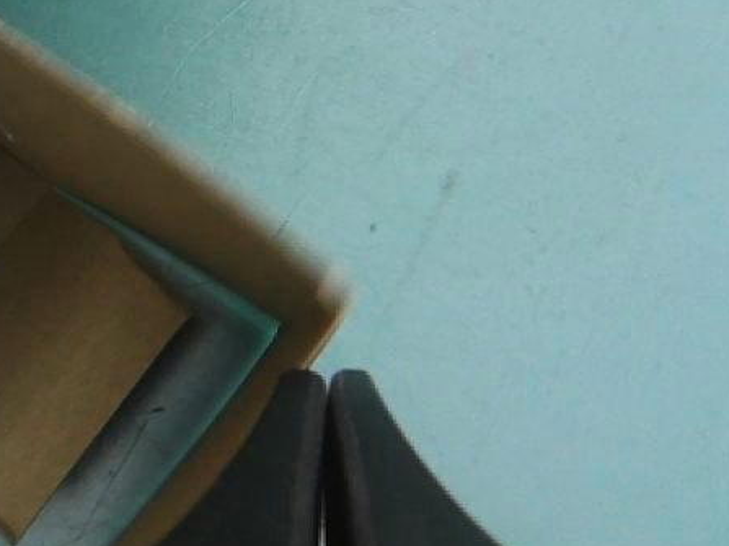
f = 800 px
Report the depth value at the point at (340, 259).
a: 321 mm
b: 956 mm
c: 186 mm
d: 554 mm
a

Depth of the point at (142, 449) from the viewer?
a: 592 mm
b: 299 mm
b

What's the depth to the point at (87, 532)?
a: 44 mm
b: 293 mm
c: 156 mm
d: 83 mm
b

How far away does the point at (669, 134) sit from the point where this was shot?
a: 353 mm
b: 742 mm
a

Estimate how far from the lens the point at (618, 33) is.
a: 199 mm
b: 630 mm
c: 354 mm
c

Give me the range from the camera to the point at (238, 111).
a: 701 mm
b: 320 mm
b

